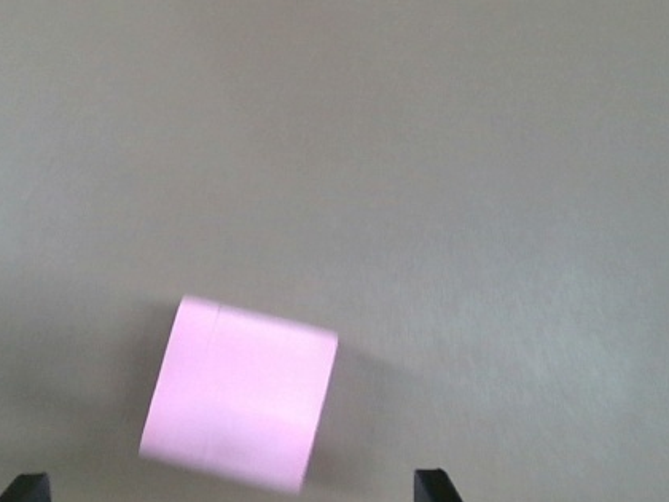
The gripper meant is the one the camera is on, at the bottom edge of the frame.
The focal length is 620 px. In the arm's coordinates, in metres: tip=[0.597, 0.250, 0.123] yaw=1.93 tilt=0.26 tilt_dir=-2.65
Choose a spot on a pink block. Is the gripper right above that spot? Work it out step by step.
Pink block: at (238, 392)
Where the gripper would land: (251, 441)
Offset right in the picture ≈ -0.005 m
Offset up in the picture ≈ 0.019 m
Picture right, in the arm's axes = (cos(yaw), sin(yaw)) = (cos(1.93), sin(1.93)) = (-0.352, 0.936)
Picture up, in the arm's axes = (-sin(yaw), cos(yaw)) = (-0.936, -0.352)
Move = offset right × picture right + offset up × picture up = -0.005 × (-0.352, 0.936) + 0.019 × (-0.936, -0.352) = (-0.016, -0.011) m
New position = tip + move = (0.597, 0.250) + (-0.016, -0.011) = (0.581, 0.239) m
Length of the move = √((-0.016)² + (-0.011)²) = 0.019 m
Lined up (within 0.02 m)? 0.019 < 0.02, so yes
